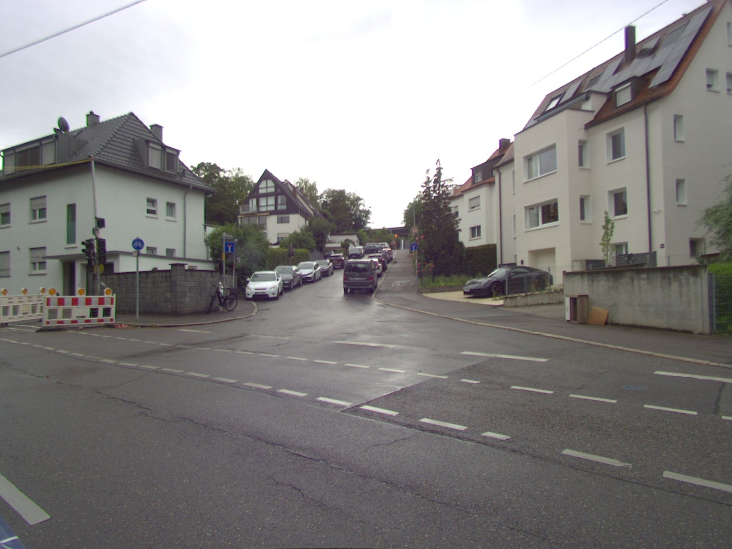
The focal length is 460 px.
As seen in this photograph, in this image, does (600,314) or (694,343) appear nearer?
(694,343)

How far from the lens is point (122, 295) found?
1855cm

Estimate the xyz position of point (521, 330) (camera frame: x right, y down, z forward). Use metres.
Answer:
(3.90, 1.36, 11.82)

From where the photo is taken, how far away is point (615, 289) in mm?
12931

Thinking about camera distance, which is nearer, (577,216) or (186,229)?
(577,216)

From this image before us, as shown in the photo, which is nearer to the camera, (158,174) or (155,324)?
(155,324)

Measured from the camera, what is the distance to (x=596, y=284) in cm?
1352

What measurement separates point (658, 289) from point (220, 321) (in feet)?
42.4

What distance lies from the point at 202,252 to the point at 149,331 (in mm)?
17584

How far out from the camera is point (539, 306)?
716 inches

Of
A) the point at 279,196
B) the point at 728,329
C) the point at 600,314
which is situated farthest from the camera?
the point at 279,196

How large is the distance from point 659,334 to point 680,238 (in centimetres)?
1457

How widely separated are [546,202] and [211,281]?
19838 millimetres

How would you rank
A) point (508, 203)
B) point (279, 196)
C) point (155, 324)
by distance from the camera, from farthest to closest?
1. point (279, 196)
2. point (508, 203)
3. point (155, 324)

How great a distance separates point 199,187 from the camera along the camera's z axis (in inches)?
1158

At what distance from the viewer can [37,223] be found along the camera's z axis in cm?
2558

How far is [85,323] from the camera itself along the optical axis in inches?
563

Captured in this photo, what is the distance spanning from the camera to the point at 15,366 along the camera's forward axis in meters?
8.11

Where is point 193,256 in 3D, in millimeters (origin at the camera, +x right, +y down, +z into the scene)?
(-11481, -1140, 29567)

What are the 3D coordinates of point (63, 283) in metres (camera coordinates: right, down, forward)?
(-16.82, 0.52, 24.21)

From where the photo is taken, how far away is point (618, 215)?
83.5 ft

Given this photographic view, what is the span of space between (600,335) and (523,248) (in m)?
19.3

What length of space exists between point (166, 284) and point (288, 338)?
324 inches
